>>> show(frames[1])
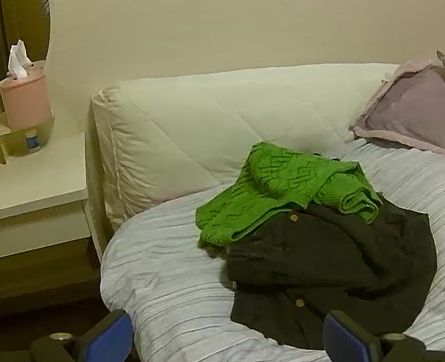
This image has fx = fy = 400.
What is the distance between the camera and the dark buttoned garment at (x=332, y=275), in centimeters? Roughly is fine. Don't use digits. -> Sixty-four centimetres
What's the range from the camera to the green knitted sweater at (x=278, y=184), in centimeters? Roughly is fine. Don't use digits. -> Seventy-eight centimetres
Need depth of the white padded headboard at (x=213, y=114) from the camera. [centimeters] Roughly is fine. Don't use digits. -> One hundred two centimetres
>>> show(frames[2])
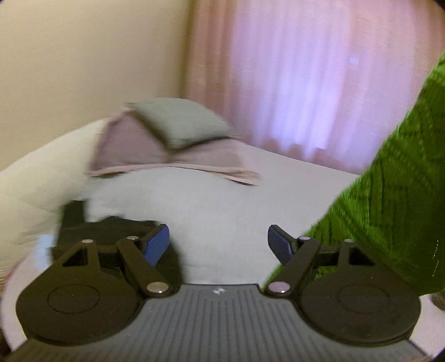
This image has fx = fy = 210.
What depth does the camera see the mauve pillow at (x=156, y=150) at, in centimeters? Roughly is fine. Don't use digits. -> Eighty-four centimetres
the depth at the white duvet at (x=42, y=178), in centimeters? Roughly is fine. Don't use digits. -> Fifty-seven centimetres
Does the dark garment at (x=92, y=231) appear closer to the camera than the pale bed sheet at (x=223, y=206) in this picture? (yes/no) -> Yes
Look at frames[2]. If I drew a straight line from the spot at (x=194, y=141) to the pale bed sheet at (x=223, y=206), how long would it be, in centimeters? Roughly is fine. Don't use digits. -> Thirty-one centimetres
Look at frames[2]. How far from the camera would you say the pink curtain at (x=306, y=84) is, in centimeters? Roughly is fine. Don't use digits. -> One hundred thirty-eight centimetres
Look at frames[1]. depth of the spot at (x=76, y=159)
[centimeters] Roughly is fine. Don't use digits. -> Ninety-seven centimetres
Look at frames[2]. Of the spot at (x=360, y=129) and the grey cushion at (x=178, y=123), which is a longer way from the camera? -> The spot at (x=360, y=129)
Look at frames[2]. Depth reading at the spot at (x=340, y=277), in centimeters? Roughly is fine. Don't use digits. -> Six centimetres
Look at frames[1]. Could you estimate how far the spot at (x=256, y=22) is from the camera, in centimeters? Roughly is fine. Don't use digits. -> One hundred nine centimetres
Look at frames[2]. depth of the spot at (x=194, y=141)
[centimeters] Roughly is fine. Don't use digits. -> Eighty-seven centimetres
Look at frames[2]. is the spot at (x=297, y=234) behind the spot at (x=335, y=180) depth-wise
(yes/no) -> No
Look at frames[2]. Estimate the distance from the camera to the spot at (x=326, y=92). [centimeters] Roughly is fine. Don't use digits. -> One hundred thirty-six centimetres
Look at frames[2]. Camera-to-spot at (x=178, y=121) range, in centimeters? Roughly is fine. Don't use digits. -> Eighty-three centimetres
